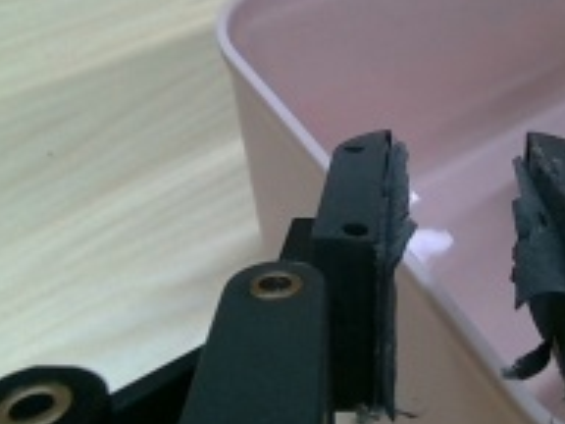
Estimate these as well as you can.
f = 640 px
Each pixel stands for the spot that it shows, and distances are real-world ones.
point-to-point distance the spot at (13, 69)–the spot at (216, 225) ... 15.5 cm
point-to-point distance the spot at (16, 304)–the spot at (122, 351) ... 4.8 cm
point-to-point distance the spot at (413, 60)–the spot at (463, 357) ... 16.0 cm
less depth (the spot at (16, 304) vs the spot at (413, 60)) ... the spot at (413, 60)
the spot at (13, 69) depth (from camera) ... 36.1 cm
measured depth of the spot at (27, 57) ... 36.6 cm
which farther the spot at (122, 351) vs the spot at (463, 357) ... the spot at (122, 351)
depth to the spot at (216, 225) ... 28.9 cm
